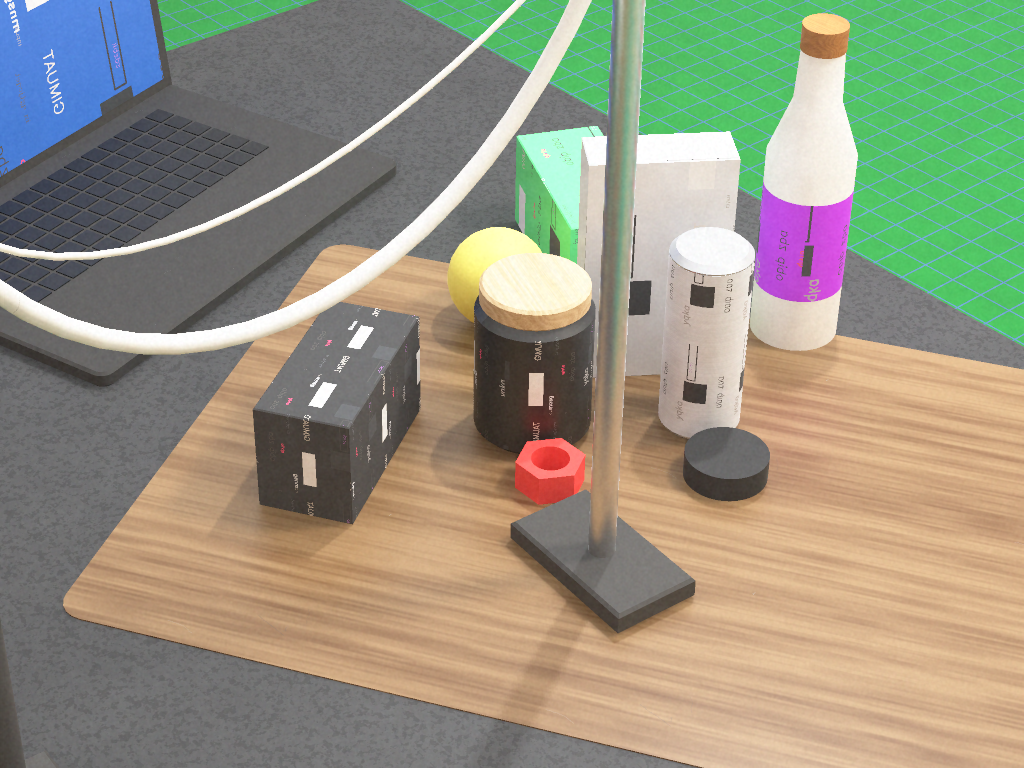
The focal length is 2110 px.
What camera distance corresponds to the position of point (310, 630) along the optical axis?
1207 millimetres

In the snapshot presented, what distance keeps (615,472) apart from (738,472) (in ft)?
0.42

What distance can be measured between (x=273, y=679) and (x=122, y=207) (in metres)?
0.51

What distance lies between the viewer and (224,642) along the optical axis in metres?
1.20

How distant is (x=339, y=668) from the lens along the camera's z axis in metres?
1.18

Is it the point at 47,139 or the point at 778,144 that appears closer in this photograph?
the point at 778,144

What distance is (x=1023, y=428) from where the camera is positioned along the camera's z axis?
54.07 inches

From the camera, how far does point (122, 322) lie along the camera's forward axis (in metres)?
1.44

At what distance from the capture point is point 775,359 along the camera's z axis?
4.703ft

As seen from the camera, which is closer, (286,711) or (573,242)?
(286,711)

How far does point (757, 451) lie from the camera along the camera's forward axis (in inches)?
51.98

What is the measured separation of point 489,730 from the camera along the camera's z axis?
1.15 m

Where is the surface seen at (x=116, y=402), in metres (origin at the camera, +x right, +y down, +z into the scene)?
(-0.260, 0.012, 1.385)

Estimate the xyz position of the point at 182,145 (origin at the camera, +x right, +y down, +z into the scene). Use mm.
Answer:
(-256, -186, 1639)

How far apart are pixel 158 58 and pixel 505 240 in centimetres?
42.9

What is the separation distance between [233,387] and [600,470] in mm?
310

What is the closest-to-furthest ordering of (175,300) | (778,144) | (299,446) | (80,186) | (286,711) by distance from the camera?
(286,711), (299,446), (778,144), (175,300), (80,186)
